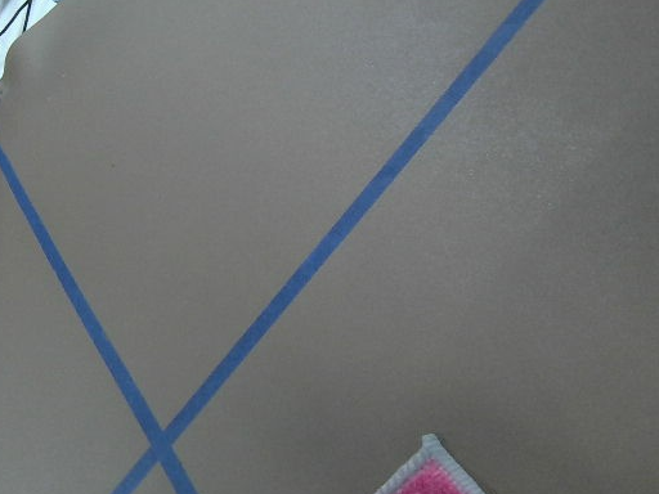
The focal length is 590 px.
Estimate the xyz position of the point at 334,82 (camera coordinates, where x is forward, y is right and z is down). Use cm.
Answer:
(33.2, 0.3, -9.1)

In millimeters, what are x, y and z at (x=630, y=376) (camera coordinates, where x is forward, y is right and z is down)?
(207, 107, 46)

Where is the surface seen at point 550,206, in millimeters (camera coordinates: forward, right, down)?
(244, 92, -17)

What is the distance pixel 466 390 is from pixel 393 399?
0.033m

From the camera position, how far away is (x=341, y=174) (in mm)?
308

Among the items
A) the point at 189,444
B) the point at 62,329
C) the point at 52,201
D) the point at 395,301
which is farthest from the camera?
the point at 52,201

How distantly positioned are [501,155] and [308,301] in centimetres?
11.4

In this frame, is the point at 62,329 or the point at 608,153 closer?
the point at 608,153

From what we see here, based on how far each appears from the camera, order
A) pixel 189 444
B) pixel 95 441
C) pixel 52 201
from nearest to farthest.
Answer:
1. pixel 189 444
2. pixel 95 441
3. pixel 52 201

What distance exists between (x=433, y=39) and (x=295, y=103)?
85 millimetres

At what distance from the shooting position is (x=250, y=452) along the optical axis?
0.279m

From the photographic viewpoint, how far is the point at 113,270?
0.379 metres

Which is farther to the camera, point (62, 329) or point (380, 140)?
point (62, 329)

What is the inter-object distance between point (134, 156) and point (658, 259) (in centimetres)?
32.4

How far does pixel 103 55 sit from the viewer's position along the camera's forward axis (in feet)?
1.544

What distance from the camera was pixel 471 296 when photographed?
248mm

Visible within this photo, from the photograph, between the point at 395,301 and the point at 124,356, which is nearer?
the point at 395,301

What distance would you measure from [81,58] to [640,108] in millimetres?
421

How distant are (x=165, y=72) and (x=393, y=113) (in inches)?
7.68

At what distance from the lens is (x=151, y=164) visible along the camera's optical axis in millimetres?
394

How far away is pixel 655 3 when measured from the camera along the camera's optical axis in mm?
249

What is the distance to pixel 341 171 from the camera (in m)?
0.308

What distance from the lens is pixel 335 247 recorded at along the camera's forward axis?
29.4 centimetres
